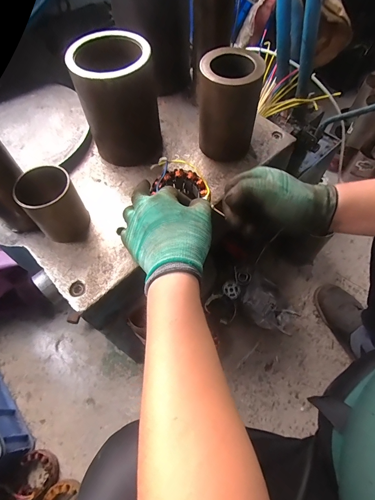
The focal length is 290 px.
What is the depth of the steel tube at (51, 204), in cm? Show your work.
Edge pixels: (34, 167), (74, 242)
Physical size ≈ 11.6 cm
Apparent size = √((74 − 34)² + (242 − 167)²) = 85 px
Distance from the camera = focal length × physical size ÷ apparent size = 290 × 11.6 ÷ 85 = 39.6 cm
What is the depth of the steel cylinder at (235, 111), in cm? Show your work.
Edge pixels: (236, 47), (217, 161)
Physical size ≈ 18.1 cm
Apparent size = √((236 − 217)² + (161 − 47)²) = 116 px
Distance from the camera = focal length × physical size ÷ apparent size = 290 × 18.1 ÷ 116 = 45.2 cm
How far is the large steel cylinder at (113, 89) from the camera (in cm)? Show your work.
Edge pixels: (105, 29), (123, 167)
Physical size ≈ 21.3 cm
Apparent size = √((123 − 105)² + (167 − 29)²) = 139 px
Distance from the camera = focal length × physical size ÷ apparent size = 290 × 21.3 ÷ 139 = 44.4 cm
